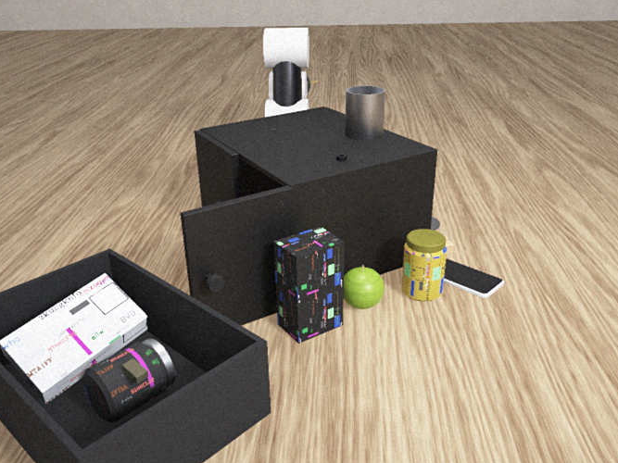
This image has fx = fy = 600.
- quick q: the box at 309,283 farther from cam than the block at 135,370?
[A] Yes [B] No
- A
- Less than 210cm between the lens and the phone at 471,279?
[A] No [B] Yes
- B
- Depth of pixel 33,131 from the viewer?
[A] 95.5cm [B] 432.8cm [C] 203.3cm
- C
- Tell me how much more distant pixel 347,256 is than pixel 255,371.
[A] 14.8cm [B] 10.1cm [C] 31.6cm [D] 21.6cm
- C
